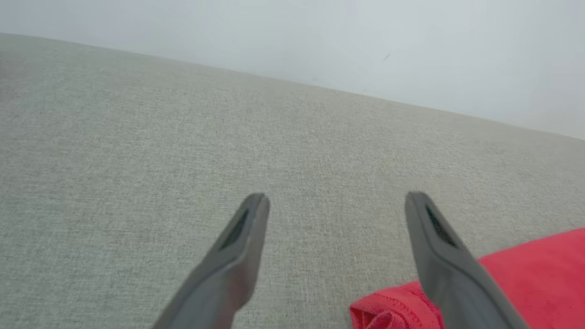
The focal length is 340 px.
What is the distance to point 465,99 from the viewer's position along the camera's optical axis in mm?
669

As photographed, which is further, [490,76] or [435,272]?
[490,76]

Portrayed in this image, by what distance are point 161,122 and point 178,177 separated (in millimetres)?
66

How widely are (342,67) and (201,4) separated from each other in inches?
9.93

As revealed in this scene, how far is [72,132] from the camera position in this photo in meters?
0.249

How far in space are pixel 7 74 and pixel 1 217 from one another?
0.170 meters

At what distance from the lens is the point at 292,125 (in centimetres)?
31.2

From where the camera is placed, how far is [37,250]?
179 mm

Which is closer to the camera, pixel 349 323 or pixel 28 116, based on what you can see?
pixel 349 323

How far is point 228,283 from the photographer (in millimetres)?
75

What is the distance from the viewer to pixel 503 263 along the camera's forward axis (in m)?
0.217

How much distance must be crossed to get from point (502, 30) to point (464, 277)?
674 mm

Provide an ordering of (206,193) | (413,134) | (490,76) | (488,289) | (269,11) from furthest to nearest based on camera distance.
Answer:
(490,76) > (269,11) > (413,134) > (206,193) > (488,289)

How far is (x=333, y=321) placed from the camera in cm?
18.0

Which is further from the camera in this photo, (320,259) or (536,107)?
(536,107)

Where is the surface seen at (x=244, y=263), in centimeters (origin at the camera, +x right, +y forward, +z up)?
(-1.1, 8.0, -2.2)

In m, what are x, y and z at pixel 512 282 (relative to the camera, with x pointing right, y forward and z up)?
(0.138, 0.206, -0.075)

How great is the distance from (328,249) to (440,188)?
12.9 centimetres

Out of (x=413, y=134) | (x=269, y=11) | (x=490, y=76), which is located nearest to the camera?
(x=413, y=134)

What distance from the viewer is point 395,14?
55.4cm

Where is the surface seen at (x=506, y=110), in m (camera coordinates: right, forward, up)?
(0.459, 0.694, 0.116)

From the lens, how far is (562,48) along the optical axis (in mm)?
608

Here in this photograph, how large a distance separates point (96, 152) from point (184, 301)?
20.4 cm
